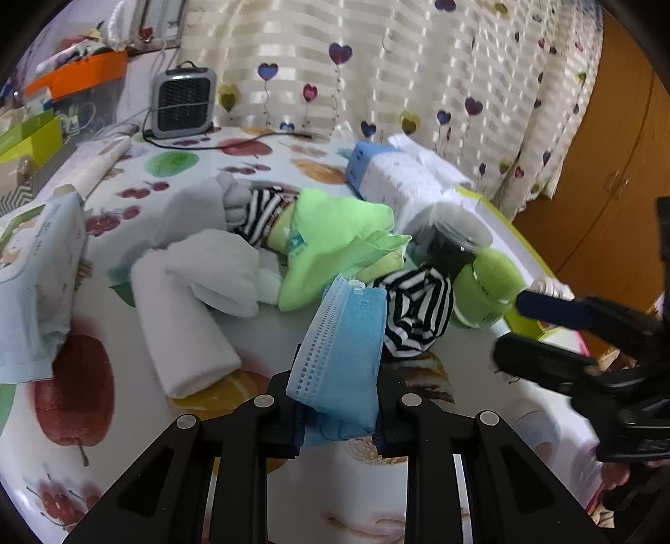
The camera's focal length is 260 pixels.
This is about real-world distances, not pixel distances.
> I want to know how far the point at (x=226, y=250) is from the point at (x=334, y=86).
roughly 62.5cm
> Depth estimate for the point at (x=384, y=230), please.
roughly 18.9cm
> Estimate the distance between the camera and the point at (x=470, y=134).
roughly 67.6cm
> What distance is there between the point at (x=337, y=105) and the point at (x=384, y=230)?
roughly 57.8cm
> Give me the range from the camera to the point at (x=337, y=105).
roughly 56.8cm
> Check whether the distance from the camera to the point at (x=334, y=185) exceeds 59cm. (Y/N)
N
